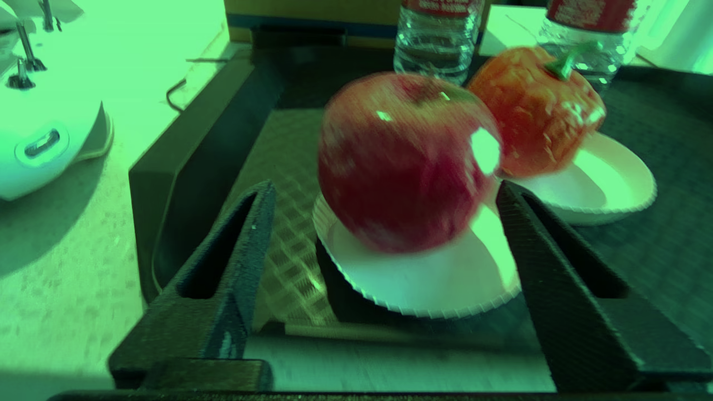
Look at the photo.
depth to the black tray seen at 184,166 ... 177 mm
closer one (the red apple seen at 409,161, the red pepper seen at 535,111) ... The red apple
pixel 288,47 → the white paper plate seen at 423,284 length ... 279 mm
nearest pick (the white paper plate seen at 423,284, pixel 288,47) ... The white paper plate seen at 423,284
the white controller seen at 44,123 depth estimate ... 171 mm
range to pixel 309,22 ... 378 mm
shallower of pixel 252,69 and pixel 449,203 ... Pixel 449,203
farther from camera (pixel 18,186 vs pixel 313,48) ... Pixel 313,48
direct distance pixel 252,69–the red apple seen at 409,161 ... 191 mm
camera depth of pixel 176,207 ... 166 mm
